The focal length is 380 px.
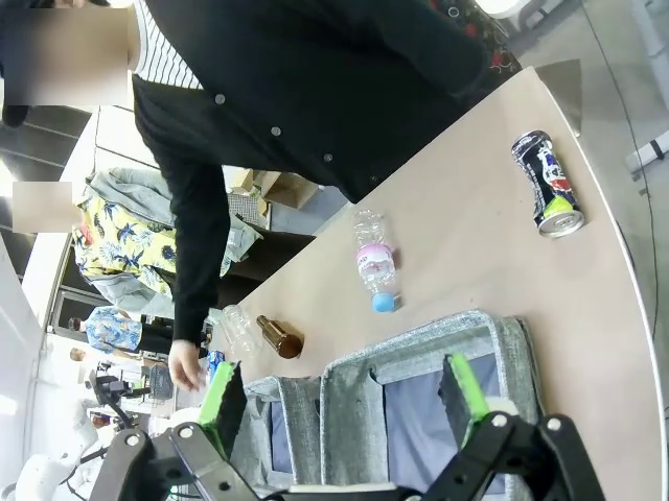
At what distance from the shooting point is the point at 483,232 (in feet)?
1.470

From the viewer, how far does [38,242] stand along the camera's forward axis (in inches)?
173.02

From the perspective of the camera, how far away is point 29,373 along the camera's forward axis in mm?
4011

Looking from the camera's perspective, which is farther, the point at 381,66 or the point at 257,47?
the point at 381,66

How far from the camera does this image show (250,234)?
1.231 meters

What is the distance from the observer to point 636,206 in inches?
37.49

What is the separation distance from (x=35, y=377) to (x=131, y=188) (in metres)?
5.397

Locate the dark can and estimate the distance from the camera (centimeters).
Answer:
[549, 183], 33.0 centimeters

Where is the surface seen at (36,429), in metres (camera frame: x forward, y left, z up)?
(3.967, 4.539, -2.592)

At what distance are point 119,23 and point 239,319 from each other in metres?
0.883

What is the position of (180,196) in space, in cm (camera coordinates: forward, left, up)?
(72.9, 32.0, 13.0)

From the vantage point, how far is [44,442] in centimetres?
395.4

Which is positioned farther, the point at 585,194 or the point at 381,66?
the point at 381,66

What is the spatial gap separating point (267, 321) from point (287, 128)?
1.525ft

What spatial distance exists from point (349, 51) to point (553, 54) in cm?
145.0

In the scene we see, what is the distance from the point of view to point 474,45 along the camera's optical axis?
447 millimetres

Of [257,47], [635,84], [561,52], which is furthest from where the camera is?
[561,52]

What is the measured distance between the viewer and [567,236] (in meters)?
0.345
